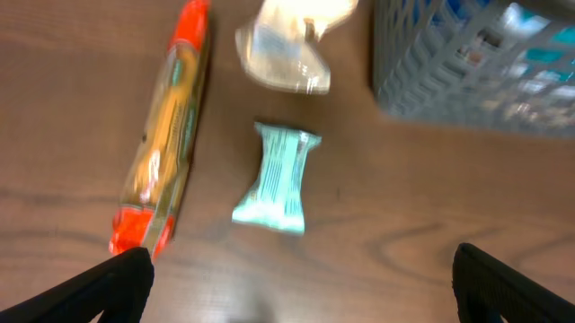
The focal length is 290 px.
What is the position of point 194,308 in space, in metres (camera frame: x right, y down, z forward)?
(-0.110, 0.171, 0.339)

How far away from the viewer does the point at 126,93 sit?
1.238 ft

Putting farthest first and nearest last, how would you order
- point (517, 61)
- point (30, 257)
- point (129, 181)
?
point (30, 257)
point (129, 181)
point (517, 61)

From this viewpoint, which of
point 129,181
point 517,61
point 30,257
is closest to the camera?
point 517,61

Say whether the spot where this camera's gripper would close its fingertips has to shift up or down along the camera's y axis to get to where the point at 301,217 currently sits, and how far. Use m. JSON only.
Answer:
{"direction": "down", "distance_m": 0.033}

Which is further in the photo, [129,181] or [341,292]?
[341,292]

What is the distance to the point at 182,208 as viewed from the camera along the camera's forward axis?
0.36 metres

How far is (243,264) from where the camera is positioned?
0.35m

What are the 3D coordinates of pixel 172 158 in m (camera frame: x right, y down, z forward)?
(-0.124, -0.004, 0.310)

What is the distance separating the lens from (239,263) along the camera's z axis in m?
0.35

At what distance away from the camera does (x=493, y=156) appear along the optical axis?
410 millimetres

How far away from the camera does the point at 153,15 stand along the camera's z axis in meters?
0.40

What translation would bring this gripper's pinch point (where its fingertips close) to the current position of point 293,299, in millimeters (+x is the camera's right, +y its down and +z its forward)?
(6, 132, 255)

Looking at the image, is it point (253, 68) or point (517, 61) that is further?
point (253, 68)

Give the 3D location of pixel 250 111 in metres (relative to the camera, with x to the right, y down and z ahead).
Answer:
(-0.052, -0.067, 0.389)

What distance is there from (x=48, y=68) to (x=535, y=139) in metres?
0.68

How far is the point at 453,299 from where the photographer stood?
0.08 m

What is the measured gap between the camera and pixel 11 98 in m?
0.36

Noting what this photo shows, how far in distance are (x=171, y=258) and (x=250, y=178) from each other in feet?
0.44

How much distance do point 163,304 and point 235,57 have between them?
0.33 meters

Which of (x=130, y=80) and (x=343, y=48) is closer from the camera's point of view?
(x=130, y=80)

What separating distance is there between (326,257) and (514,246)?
25.8cm

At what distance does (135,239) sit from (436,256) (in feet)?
1.18

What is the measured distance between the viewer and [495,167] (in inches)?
16.01

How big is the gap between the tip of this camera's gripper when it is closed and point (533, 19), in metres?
0.20

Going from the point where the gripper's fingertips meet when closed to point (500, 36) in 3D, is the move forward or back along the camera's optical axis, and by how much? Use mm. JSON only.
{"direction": "forward", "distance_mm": 90}

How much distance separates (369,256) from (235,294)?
171mm
